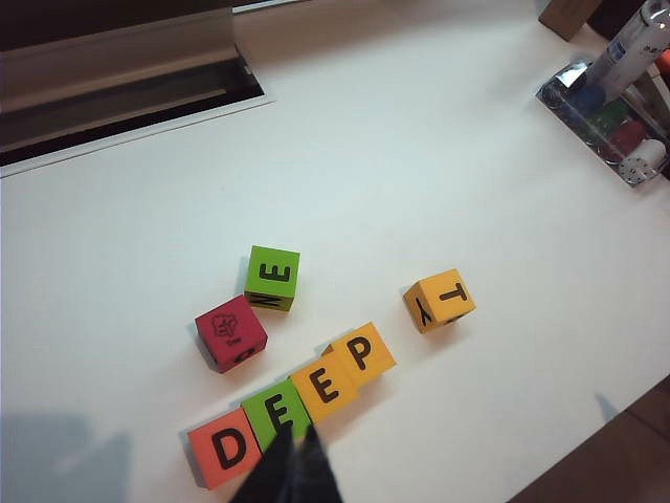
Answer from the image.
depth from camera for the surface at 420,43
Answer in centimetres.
around 74 cm

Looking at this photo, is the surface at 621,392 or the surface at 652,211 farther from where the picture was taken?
the surface at 652,211

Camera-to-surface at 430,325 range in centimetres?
around 52 cm

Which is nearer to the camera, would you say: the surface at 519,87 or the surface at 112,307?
the surface at 112,307

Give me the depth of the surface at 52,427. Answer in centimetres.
around 43 cm

